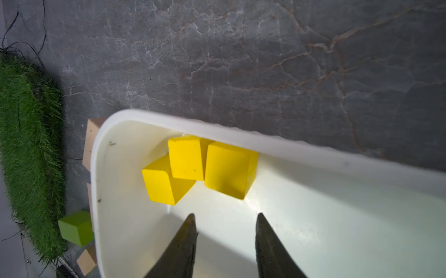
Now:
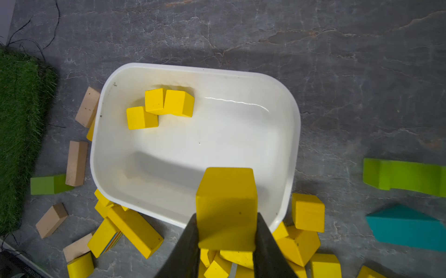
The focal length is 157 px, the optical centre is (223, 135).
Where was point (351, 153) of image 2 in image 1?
out of view
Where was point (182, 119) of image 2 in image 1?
hidden
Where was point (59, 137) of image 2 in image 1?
[78, 169]
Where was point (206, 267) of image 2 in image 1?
out of view
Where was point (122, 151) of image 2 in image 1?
[146, 226]
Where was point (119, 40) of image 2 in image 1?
[120, 31]
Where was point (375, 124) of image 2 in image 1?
out of view
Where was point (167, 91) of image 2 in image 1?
[208, 147]
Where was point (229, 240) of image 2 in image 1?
moved
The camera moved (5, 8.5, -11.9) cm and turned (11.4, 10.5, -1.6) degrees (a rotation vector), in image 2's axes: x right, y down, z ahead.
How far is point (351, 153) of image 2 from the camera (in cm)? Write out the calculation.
Same point in image 1: out of view, so can't triangulate
Depth ≈ 19.4 cm
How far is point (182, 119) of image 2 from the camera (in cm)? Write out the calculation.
Same point in image 1: hidden, so can't triangulate
Depth ≈ 24.4 cm
